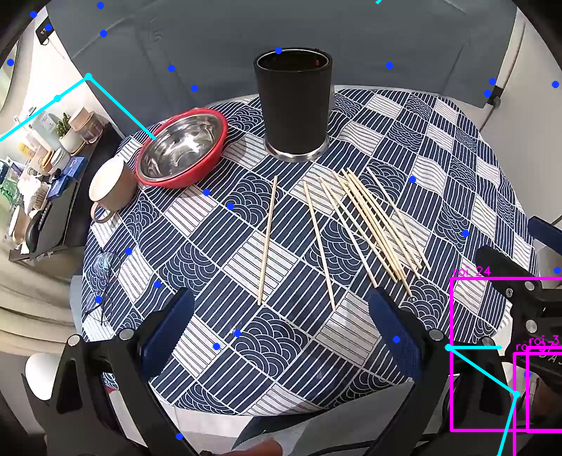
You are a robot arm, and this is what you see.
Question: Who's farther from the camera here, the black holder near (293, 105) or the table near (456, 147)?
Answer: table

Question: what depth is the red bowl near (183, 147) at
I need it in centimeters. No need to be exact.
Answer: 36

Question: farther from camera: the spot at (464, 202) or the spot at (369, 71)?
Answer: spot at (369, 71)

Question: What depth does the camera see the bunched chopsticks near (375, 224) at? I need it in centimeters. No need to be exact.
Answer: 29

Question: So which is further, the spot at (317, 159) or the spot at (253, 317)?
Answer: spot at (317, 159)

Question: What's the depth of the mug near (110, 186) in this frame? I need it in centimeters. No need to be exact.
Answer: 29

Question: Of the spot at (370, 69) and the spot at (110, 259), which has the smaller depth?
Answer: spot at (110, 259)

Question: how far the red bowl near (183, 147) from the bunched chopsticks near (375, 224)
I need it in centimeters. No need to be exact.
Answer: 36

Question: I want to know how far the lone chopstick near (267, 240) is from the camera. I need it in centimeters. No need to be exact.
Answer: 29

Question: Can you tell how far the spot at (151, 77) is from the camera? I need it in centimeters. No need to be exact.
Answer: 33

